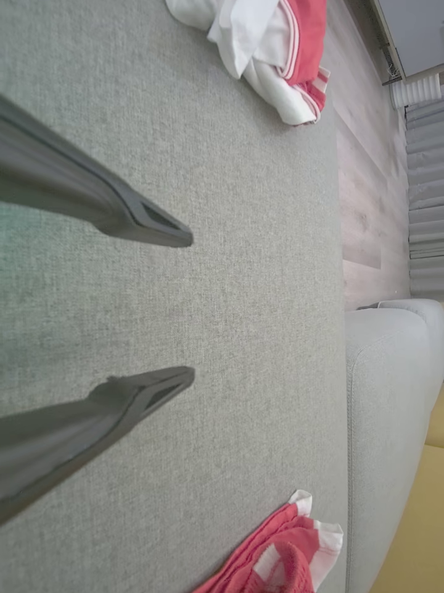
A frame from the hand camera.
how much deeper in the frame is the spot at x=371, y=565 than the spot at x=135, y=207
approx. 48.8 cm
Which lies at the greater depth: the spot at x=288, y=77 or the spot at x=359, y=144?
the spot at x=359, y=144
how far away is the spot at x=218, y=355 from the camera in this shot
approx. 17.3 cm
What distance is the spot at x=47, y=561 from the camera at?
approx. 10.5 cm
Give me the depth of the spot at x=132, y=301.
approx. 13.5 cm
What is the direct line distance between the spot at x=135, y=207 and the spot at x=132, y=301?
approx. 6.5 cm
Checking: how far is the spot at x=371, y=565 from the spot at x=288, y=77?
approx. 80.5 cm
